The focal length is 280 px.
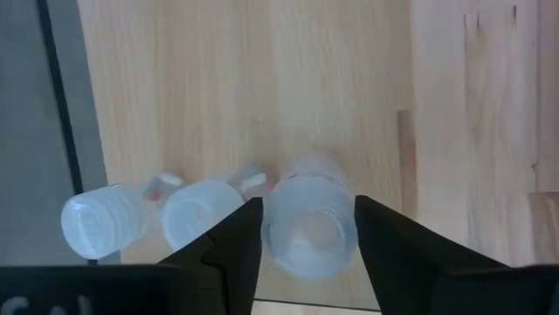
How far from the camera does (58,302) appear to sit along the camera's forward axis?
0.122ft

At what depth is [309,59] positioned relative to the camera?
14.6 centimetres

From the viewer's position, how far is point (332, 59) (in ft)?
0.468

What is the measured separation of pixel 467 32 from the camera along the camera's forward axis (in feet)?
0.808

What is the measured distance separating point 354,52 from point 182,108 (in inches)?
4.09

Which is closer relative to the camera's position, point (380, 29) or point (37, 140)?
point (380, 29)

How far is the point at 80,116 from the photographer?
1.384 metres

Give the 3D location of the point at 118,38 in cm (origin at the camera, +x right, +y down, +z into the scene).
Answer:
(-10.4, -7.7, 17.7)

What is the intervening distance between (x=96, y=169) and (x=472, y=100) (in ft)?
5.314

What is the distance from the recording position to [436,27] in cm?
25.3

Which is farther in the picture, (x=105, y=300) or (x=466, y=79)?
(x=466, y=79)

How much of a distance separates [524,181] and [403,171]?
101 millimetres

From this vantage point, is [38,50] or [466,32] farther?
[38,50]

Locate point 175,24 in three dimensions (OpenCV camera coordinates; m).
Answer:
(-0.062, -0.080, 0.165)

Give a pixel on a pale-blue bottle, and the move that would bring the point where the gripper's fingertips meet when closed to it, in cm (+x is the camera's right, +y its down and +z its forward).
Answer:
(307, 229), offset (-0.1, 0.5, -1.3)

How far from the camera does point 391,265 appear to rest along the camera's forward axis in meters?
0.077

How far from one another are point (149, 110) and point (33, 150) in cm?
180.0

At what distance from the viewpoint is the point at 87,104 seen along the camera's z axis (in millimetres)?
1361
